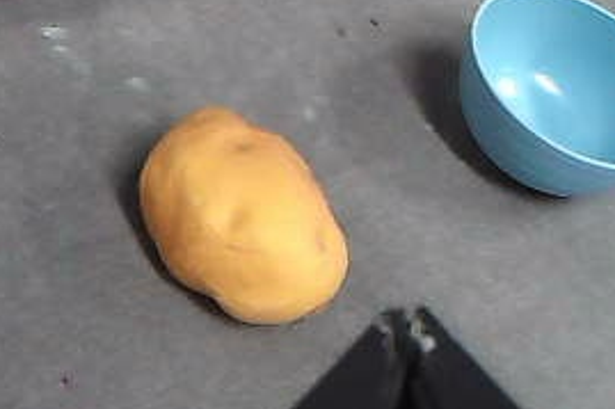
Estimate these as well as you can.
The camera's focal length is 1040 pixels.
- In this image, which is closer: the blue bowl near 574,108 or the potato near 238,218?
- The potato.
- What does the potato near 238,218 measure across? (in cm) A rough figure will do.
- 7 cm.
